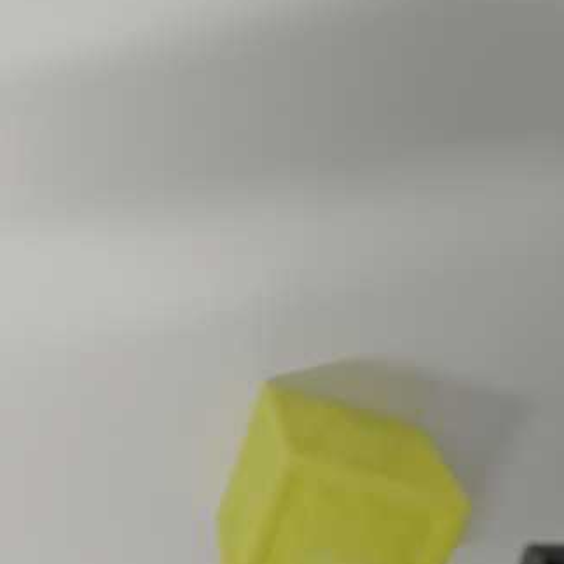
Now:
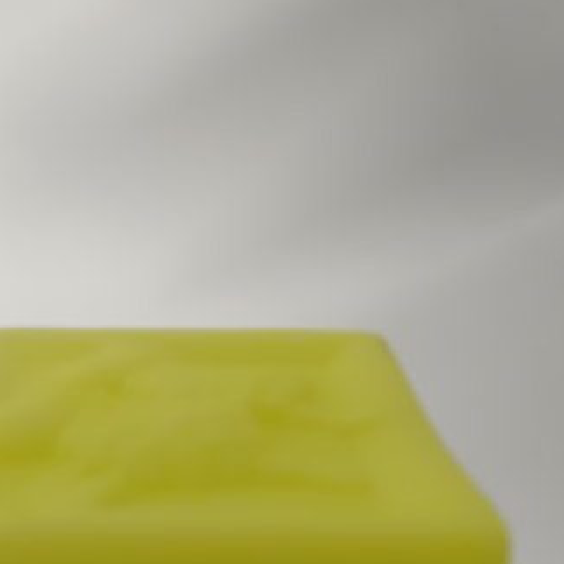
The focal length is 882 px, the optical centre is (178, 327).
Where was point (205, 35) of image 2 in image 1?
[405, 291]
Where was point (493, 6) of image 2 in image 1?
out of view
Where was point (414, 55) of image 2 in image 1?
out of view
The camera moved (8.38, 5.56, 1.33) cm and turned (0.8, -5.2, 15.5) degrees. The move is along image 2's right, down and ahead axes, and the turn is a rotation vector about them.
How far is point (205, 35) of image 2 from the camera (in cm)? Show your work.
Same point in image 1: (405, 291)
Lens distortion: small
Corrected for the turn = (405, 291) rotated by (-0.8, 5.2, -15.5) degrees = (474, 231)
Parallax in x = 474 - 205 = 269 px
Pixels from centre = 474 - 178 = 296 px
Depth = (focal length * move right - pixels from centre * move ahead) / parallax = (882 * 8.38 - 296 * 1.33) / 269 = (7391.16 - 393.68) / 269 = 6997.48 / 269 = 26.0 cm
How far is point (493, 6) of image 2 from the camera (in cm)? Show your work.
Same point in image 1: out of view, so can't triangulate
Estimated depth ≈ 25.6 cm
